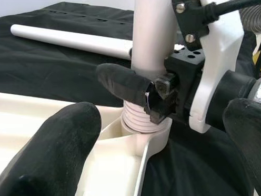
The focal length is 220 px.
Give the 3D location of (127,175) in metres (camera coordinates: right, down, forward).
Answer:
(-0.002, 0.069, 0.193)

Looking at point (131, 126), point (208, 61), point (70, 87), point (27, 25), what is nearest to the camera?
point (208, 61)

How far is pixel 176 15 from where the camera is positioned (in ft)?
0.489

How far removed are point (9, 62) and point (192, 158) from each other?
0.315 metres

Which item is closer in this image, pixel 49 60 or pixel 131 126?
pixel 131 126

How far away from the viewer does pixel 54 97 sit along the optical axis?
0.951 ft

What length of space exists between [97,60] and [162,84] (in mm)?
230

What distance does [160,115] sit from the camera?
0.600 ft

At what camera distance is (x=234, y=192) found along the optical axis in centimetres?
18.5

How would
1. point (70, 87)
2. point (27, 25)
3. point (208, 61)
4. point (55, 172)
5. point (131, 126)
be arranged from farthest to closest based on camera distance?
point (27, 25)
point (70, 87)
point (131, 126)
point (208, 61)
point (55, 172)

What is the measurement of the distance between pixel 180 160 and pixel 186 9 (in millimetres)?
142

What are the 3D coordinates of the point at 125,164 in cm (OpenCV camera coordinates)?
(-0.4, 6.2, 20.1)

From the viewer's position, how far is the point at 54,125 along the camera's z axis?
7.4cm

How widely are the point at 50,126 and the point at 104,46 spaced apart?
0.314m

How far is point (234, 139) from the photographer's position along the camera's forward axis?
89 millimetres

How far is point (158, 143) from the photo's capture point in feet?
0.705

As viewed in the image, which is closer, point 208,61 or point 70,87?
point 208,61

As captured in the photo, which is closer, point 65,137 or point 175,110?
point 65,137

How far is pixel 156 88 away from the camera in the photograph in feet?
0.571

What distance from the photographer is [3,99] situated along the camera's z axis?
0.824 ft

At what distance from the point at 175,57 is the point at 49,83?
8.38 inches

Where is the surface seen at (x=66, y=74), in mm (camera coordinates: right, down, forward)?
(-98, -36, 336)

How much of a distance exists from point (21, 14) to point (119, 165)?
0.482 meters
